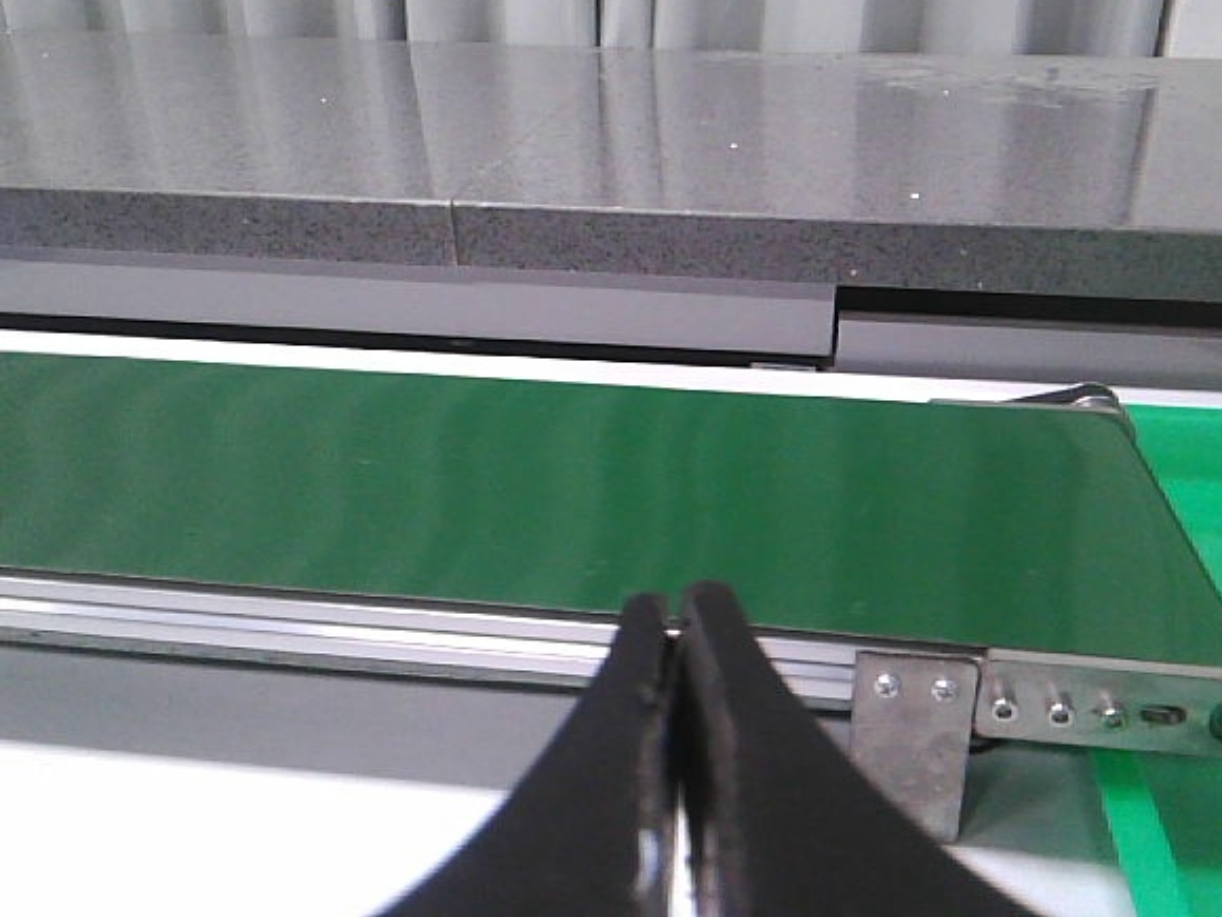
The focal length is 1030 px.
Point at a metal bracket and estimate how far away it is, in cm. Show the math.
Location: (915, 700)
Edge pixels: (853, 740), (968, 751)
Span in the image = √((968 − 853)² + (751 − 740)²) = 116 px
True span ≈ 3.3 cm
Depth = focal length × true span / span in the image = 1030 × 3.3 / 116 = 29.3 cm
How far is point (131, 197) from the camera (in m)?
0.619
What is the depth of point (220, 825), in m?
0.327
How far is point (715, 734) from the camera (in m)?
0.084
